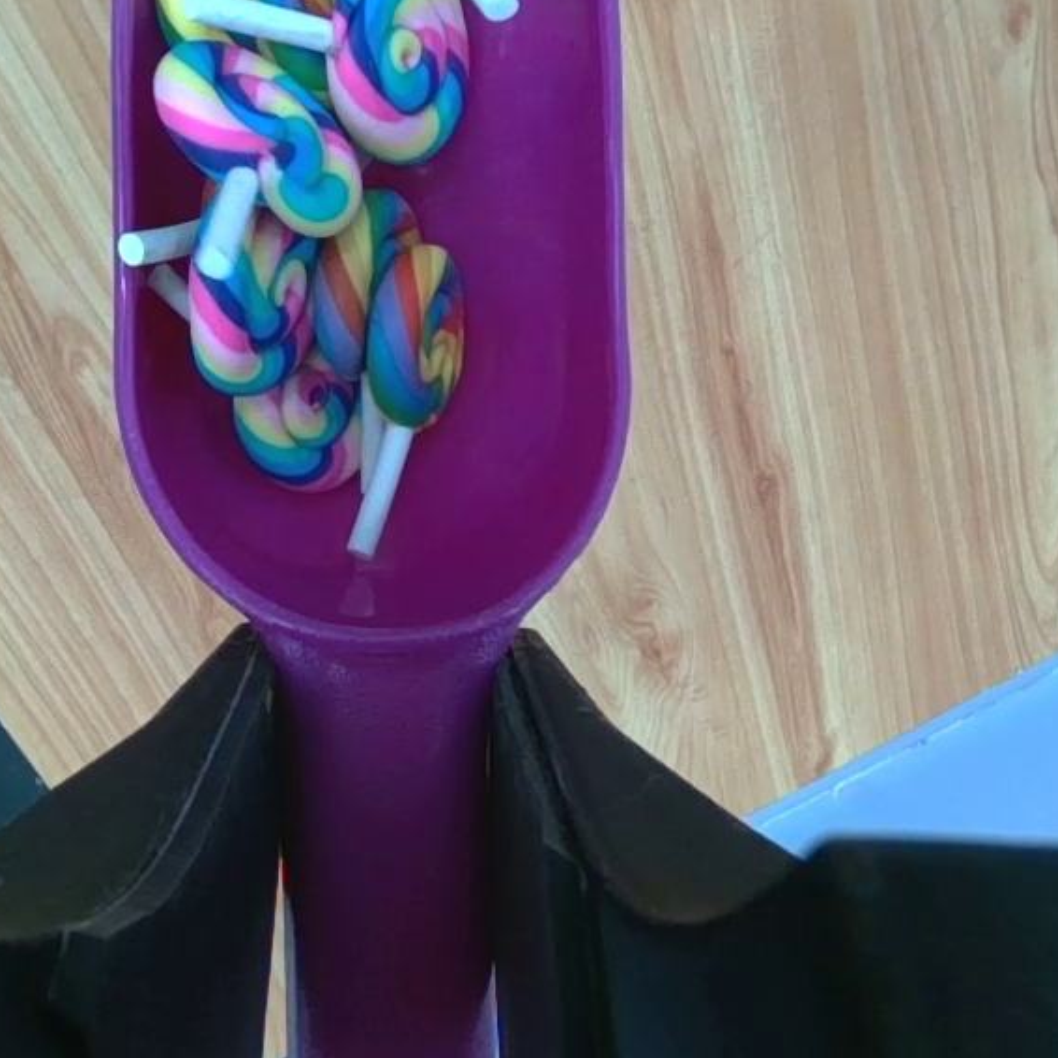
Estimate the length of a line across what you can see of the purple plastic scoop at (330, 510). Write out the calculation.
Physical size ≈ 4.2 cm
Edges: (154, 514), (605, 504)
Size in the image = √((605 - 154)² + (514 - 504)²) = 451 px
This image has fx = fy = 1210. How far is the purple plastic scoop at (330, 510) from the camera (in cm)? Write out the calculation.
Depth = focal length × physical size / size in the image = 1210 × 4.2 / 451 = 11.3 cm
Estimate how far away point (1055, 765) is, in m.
0.531
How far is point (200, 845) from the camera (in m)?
0.081
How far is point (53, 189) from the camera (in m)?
0.305
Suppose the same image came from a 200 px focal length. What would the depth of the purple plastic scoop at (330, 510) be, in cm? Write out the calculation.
Depth = focal length × physical size / size in the image = 200 × 4.2 / 451 = 1.9 cm
